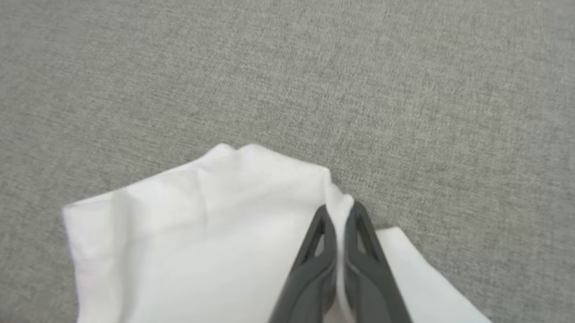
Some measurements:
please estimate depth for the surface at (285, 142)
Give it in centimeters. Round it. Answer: Approx. 15 cm.
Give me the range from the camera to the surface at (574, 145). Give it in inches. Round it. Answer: Approx. 5 in.
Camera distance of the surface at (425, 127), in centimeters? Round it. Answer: Approx. 14 cm.
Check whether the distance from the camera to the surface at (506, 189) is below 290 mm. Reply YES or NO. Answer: YES.
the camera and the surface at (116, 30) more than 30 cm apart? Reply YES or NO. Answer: NO.
